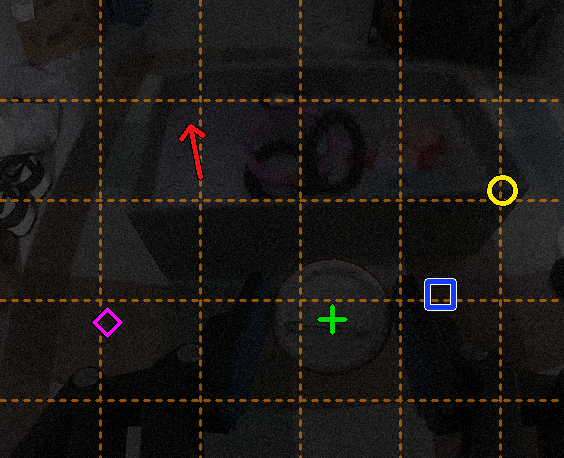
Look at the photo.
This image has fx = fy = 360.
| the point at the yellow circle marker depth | 14 centimetres |
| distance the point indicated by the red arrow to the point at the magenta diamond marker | 12 centimetres |
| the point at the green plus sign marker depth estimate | 12 centimetres |
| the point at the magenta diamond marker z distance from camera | 17 centimetres |
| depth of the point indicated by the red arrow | 21 centimetres |
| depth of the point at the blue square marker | 18 centimetres |
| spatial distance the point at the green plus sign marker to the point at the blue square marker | 9 centimetres |
